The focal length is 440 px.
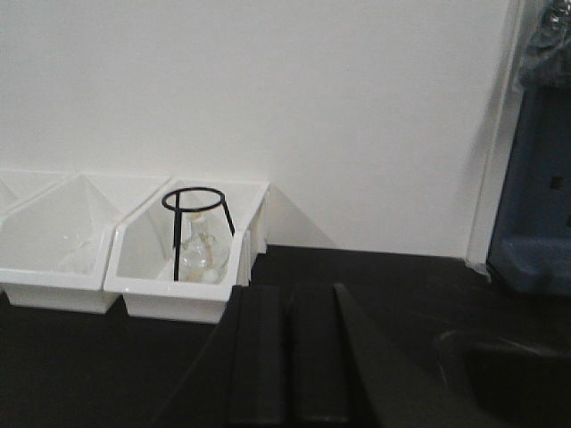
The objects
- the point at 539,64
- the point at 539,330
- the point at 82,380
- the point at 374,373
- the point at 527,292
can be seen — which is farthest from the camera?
the point at 527,292

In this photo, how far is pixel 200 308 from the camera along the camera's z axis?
0.524 meters

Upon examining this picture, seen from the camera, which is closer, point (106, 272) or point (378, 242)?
point (106, 272)

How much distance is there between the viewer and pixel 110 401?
433mm

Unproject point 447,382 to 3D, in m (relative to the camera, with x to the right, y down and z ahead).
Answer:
(0.168, 0.189, 0.459)

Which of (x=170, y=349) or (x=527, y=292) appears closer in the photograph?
(x=170, y=349)

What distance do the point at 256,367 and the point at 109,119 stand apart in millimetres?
674

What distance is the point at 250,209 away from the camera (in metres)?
0.584

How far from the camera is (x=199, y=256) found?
0.589 metres

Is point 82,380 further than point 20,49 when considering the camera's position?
No

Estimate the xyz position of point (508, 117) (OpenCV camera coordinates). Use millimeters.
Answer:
(298, -110, 592)

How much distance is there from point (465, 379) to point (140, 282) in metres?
0.368

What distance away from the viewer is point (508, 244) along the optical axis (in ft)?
2.039

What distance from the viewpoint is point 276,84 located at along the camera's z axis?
2.064 feet

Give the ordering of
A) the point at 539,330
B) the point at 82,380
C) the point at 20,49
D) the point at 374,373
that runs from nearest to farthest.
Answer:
the point at 374,373 → the point at 82,380 → the point at 539,330 → the point at 20,49

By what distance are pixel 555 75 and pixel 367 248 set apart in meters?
0.348

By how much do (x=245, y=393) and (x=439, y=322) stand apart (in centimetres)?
52.4

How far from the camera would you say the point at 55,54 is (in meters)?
0.655

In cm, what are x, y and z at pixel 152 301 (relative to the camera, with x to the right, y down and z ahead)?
(-15.8, 12.2, 53.0)

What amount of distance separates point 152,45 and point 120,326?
0.385 metres

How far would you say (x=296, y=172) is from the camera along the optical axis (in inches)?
26.60

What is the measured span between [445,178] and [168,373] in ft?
1.488

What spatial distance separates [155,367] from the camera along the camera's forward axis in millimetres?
473
